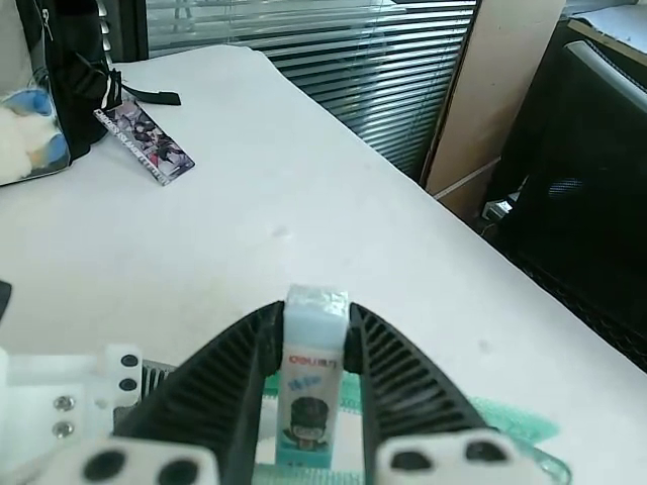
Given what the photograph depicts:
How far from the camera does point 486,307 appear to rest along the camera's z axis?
478 mm

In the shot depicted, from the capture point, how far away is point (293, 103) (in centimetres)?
67.5

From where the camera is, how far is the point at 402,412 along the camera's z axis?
9.2 cm

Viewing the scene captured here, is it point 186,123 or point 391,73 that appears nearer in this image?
point 186,123

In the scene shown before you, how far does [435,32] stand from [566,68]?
29.17 inches

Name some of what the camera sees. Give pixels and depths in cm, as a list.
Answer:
- table (304, 223): 50.6 cm
- black bag (71, 71): 43.8 cm

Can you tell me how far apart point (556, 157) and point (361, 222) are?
296 millimetres

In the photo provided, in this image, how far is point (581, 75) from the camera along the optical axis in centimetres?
49.1

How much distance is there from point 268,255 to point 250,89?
32.7cm

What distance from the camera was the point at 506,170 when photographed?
173.6 centimetres

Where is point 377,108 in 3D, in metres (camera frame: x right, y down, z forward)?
(0.117, -0.352, 1.194)

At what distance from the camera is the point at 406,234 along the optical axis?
53.1 cm

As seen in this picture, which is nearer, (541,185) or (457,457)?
(457,457)

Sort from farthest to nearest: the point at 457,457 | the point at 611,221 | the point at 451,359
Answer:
the point at 611,221 → the point at 451,359 → the point at 457,457

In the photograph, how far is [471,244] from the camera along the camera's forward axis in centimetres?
54.4

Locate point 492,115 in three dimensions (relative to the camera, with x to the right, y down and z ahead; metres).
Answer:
(0.504, -0.401, 1.439)

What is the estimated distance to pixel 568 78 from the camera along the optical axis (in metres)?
0.52

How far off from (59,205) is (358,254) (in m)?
0.30
